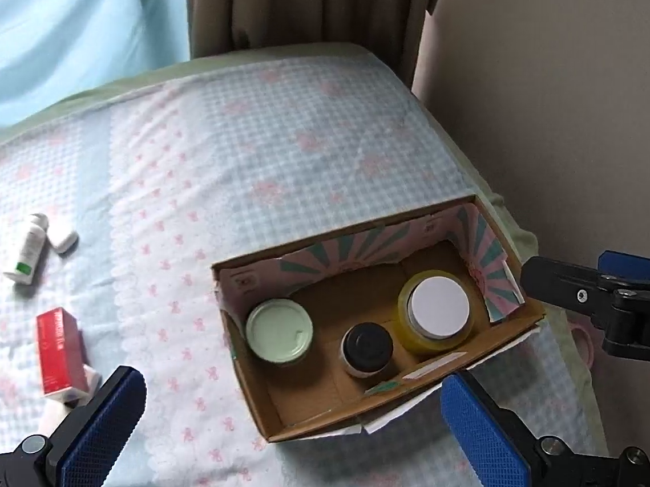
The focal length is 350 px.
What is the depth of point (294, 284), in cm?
40.5
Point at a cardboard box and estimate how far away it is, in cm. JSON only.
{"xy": [346, 275], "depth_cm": 43.5}
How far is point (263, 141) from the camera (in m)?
0.54
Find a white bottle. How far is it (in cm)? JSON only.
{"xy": [20, 270], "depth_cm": 38.8}
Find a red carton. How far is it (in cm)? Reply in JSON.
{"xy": [64, 384], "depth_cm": 31.0}
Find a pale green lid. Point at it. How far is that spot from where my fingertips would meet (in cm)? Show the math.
Where the fingertips would meet: pixel (295, 362), depth: about 13.1 cm
Pale green lid: pixel (280, 327), depth: about 36.4 cm
Ahead = object depth - fingertip depth = 36.4 - 13.1 = 23.3 cm
Right of the fingertips: about -1.6 cm
Down from the fingertips: about 2.4 cm
Straight-line distance = sqrt(ahead^2 + right^2 + down^2) = sqrt(23.3^2 + (-1.6)^2 + 2.4^2) = 23.5 cm
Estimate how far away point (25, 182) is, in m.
0.50
